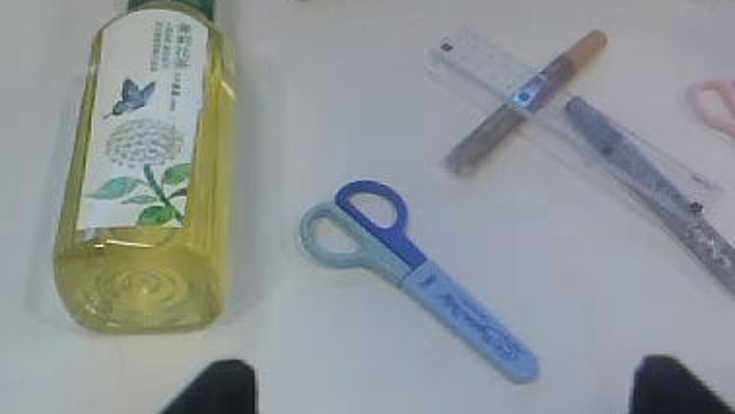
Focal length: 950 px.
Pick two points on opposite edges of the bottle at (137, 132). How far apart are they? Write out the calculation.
True size: about 6.5 cm
Edges: (79, 129), (234, 137)
Size in pixels = sqrt((234 - 79)^2 + (137 - 129)^2) = 155 px
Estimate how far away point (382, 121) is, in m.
0.479
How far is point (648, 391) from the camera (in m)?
0.108
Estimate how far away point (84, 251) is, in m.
0.342
